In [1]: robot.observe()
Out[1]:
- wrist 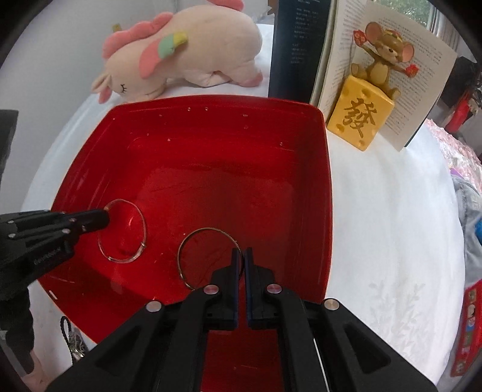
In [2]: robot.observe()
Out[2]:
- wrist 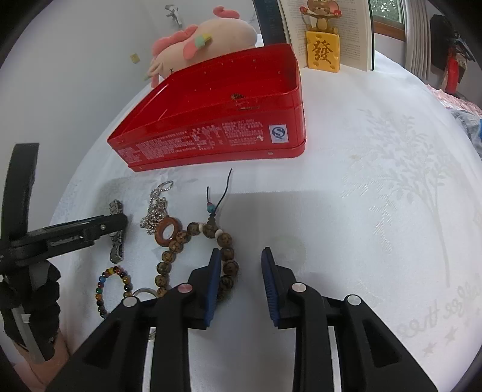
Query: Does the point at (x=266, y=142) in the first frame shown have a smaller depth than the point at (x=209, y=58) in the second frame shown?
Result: Yes
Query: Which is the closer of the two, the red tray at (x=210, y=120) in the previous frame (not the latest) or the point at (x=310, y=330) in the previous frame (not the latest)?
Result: The point at (x=310, y=330) in the previous frame (not the latest)
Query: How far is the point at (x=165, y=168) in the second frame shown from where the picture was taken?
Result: About 22.0 centimetres
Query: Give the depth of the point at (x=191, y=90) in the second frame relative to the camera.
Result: About 33.7 centimetres
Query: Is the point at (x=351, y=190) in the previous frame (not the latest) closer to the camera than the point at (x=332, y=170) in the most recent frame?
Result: No
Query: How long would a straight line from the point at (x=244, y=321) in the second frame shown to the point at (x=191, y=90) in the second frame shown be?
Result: About 41.5 centimetres
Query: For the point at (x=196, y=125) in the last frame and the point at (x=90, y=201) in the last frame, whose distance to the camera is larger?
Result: The point at (x=90, y=201) in the last frame
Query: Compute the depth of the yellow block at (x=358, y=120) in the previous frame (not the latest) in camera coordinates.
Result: About 17.8 centimetres
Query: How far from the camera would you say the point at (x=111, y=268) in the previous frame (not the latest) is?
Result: About 15.5 centimetres
